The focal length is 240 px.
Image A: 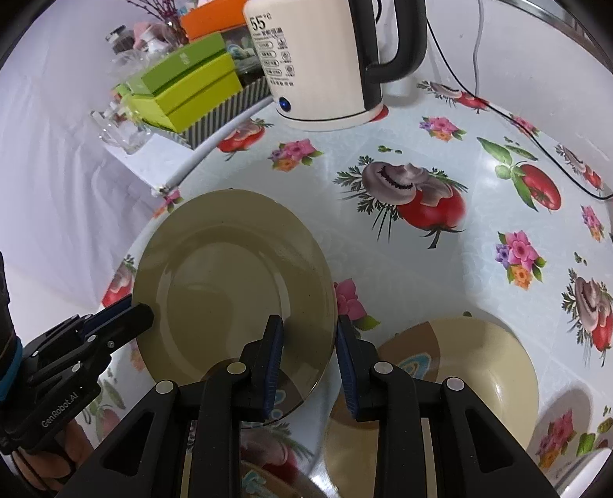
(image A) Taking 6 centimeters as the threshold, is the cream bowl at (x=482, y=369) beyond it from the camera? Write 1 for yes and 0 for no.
1
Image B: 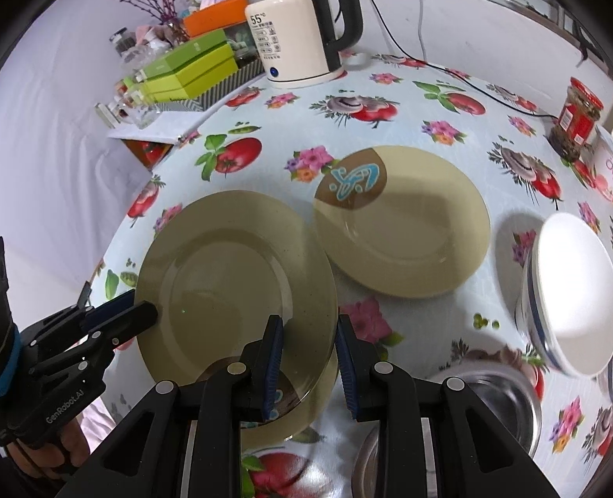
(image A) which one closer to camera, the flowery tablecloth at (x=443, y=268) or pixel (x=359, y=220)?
flowery tablecloth at (x=443, y=268)
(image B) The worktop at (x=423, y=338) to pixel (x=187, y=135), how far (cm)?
48.4
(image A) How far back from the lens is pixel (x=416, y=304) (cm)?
15.1
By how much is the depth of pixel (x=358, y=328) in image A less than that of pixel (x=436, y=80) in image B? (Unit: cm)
14.7
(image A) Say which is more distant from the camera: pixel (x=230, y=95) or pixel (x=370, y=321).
pixel (x=230, y=95)
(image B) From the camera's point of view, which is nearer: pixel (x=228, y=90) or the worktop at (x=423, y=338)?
worktop at (x=423, y=338)
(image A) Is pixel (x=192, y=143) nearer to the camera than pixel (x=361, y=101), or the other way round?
pixel (x=361, y=101)
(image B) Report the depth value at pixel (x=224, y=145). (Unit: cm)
30.3
